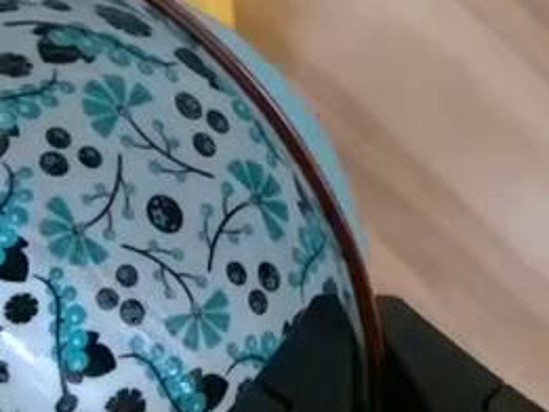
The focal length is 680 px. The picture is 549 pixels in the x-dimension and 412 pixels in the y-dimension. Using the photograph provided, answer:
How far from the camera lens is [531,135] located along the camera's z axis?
0.793 ft

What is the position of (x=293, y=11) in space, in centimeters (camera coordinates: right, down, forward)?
(0.8, -7.5, 26.2)

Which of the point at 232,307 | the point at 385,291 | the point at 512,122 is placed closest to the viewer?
the point at 232,307

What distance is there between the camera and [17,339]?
0.17m

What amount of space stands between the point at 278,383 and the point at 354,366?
1.1 centimetres

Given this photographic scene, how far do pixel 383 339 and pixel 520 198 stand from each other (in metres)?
0.18

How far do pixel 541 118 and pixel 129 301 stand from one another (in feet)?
0.52

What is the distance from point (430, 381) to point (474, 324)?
7.97 inches

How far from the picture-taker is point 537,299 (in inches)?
9.98

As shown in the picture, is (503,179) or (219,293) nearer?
(219,293)

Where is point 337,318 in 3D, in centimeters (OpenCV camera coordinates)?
(0.9, 1.5, 9.4)

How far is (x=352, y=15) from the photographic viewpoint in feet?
0.83

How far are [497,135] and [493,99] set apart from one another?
13mm

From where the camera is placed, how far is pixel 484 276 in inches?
10.16

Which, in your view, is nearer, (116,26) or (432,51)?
(116,26)

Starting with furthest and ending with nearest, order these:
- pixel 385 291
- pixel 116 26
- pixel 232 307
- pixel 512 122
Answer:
1. pixel 385 291
2. pixel 512 122
3. pixel 232 307
4. pixel 116 26

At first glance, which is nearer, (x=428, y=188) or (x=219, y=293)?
(x=219, y=293)

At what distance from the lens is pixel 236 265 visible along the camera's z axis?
0.16m

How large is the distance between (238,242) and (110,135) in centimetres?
4.0

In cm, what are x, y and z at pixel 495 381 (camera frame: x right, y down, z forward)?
(2.4, 1.9, 7.3)

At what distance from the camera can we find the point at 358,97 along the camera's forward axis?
260 mm

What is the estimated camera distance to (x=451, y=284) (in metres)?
0.26

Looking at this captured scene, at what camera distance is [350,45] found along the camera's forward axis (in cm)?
25.7
